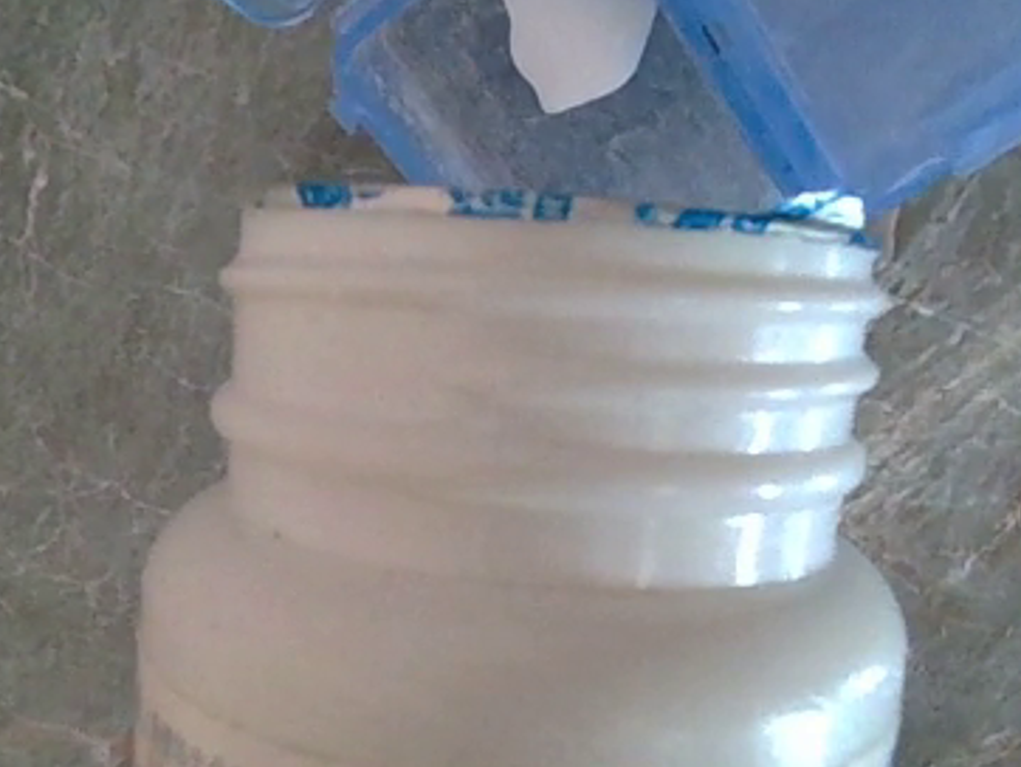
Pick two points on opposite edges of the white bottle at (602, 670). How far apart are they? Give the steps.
Actual size ≈ 4.0 cm
Edges: (143, 665), (902, 674)
Apparent size = √((902 − 143)² + (674 − 665)²) = 759 px
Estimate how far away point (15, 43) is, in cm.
11.5
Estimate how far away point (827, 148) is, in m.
0.093
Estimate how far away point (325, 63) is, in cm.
11.3
